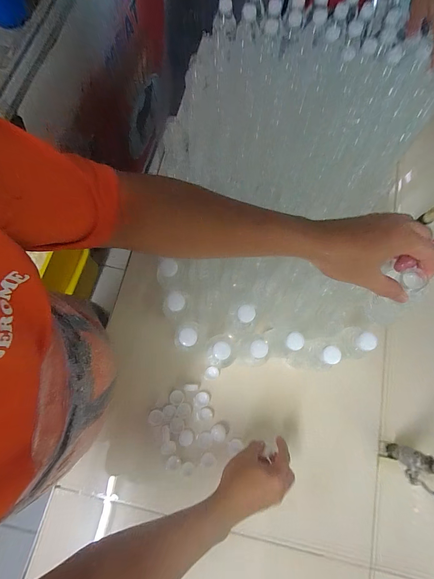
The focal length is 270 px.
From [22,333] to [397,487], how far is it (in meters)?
0.803

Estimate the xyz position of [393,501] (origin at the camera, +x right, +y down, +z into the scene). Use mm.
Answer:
(395, 473, 598)

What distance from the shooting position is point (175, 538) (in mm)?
331

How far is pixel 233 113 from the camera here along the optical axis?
0.554 metres

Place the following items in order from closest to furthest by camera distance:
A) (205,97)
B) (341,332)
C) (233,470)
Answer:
(233,470), (341,332), (205,97)

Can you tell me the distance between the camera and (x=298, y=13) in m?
0.597

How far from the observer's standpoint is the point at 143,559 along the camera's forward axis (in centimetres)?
30.7

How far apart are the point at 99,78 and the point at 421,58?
1191mm

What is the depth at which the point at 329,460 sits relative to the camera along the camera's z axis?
20.93 inches

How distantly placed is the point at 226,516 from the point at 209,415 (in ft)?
0.647

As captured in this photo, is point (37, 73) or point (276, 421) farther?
point (37, 73)

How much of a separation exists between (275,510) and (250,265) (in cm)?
46.7

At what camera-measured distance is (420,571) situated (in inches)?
20.43

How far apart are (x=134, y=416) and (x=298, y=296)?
1.577 feet

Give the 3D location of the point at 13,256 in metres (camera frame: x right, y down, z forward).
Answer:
(-0.170, -0.027, 0.223)

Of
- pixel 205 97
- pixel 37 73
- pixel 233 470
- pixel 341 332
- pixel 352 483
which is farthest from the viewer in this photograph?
pixel 37 73

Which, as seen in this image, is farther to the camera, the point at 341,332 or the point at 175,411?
the point at 175,411

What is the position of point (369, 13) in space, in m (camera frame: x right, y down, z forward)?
(0.346, -0.627, 0.609)

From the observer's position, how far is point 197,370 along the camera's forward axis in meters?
0.567

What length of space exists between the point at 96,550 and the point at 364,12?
109.9cm

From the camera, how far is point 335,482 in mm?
517

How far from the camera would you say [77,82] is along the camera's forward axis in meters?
0.909

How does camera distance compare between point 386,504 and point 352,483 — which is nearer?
point 352,483
